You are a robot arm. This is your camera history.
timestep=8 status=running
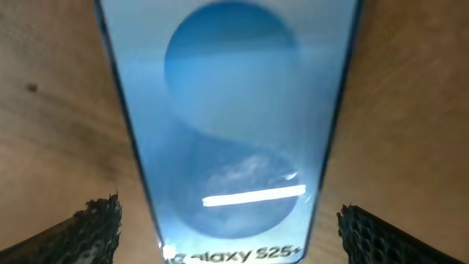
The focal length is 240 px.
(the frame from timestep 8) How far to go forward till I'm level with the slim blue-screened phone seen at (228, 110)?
9 mm
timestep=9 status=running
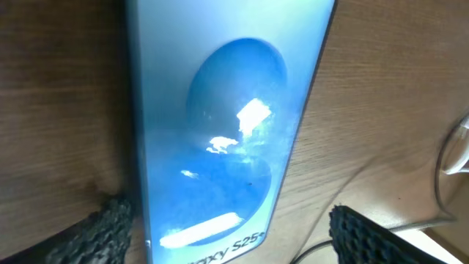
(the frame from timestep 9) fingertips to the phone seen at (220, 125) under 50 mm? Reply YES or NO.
YES
